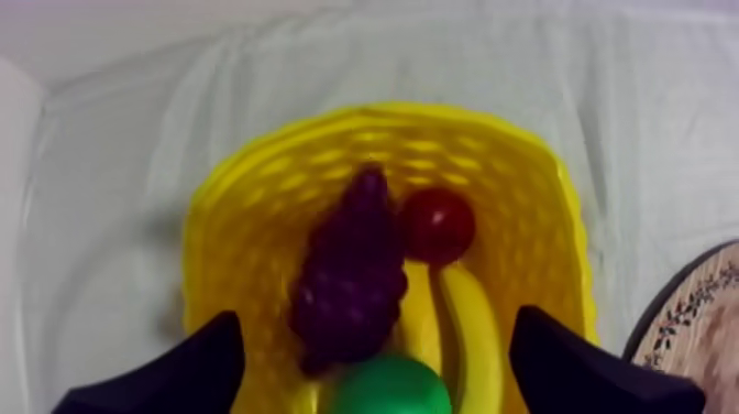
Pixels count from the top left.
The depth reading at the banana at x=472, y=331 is 25.7 centimetres.
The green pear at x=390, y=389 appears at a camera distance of 23.0 centimetres.
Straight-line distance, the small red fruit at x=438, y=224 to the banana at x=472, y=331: 7.2 centimetres.
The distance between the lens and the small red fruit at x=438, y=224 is 26.6 centimetres.
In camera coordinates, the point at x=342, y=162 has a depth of 24.4 centimetres.
